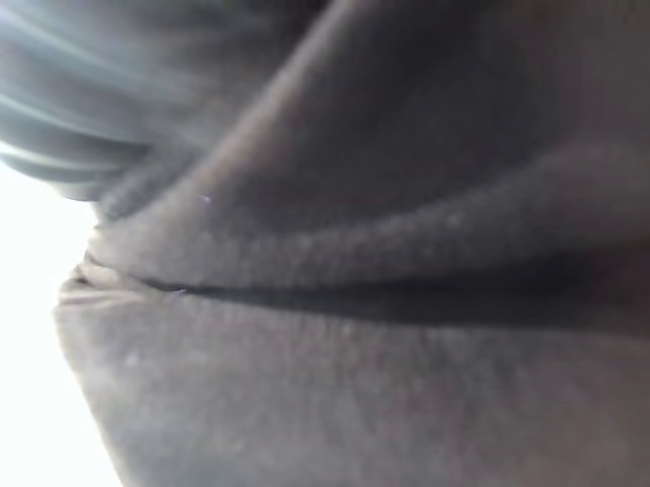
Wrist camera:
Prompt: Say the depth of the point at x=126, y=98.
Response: 80 millimeters

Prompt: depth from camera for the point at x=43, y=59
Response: 78 millimeters

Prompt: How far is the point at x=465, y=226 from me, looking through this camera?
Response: 76 millimeters

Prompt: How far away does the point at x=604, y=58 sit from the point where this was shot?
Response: 70 millimeters

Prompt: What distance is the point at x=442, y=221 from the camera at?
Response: 80 millimeters

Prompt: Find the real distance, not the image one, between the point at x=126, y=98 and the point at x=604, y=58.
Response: 111 millimeters

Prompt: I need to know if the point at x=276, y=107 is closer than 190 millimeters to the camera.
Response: yes

